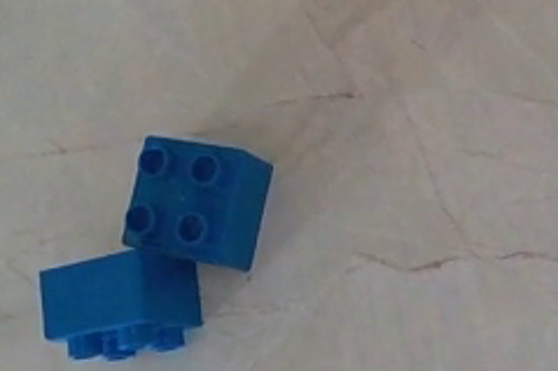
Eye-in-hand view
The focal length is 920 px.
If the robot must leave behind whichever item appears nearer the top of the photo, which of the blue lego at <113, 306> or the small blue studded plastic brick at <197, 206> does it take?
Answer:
the blue lego
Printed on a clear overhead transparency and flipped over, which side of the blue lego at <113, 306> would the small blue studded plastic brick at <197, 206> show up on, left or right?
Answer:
left
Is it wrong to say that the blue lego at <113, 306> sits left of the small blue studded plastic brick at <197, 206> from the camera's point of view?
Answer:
no
